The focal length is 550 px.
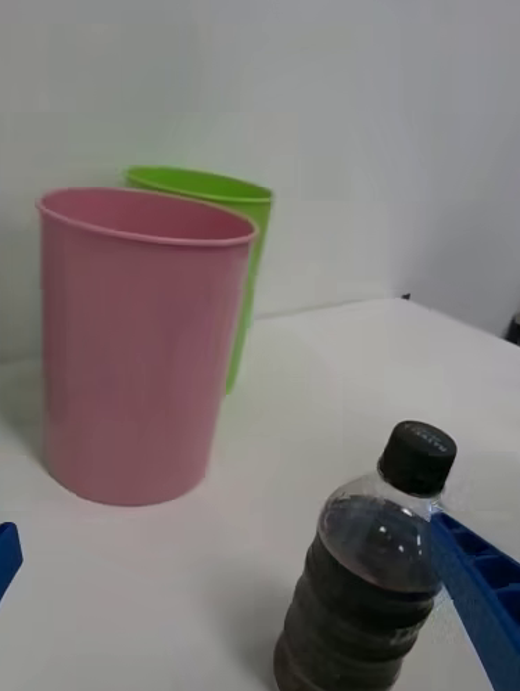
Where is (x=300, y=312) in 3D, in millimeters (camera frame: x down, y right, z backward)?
(-55, 67, -938)

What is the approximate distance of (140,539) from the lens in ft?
1.325

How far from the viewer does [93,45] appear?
1.778 feet

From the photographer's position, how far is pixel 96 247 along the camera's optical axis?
34.1 centimetres

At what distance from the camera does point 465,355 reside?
89.8cm

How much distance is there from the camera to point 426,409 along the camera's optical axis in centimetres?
69.4

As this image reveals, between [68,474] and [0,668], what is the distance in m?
0.161

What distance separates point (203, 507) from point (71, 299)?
205 millimetres

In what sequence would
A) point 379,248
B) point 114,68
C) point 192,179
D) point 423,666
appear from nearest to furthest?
point 423,666
point 114,68
point 192,179
point 379,248

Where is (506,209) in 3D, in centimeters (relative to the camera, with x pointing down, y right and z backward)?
(-30.6, 55.8, -128.6)

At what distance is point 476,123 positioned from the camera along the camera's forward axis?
1.051m

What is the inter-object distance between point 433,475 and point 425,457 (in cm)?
1.1

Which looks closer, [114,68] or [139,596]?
[139,596]

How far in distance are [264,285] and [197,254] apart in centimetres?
50.4

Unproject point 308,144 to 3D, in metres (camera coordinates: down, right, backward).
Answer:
(-0.283, 0.067, -0.793)

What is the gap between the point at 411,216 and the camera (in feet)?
3.426

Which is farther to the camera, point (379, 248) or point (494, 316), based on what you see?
point (494, 316)

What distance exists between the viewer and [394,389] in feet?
2.389

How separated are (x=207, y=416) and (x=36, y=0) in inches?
15.88

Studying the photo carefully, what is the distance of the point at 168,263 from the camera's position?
1.147 feet

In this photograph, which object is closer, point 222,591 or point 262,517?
point 222,591

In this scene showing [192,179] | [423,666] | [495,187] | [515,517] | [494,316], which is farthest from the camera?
[494,316]

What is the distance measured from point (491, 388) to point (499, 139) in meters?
0.599
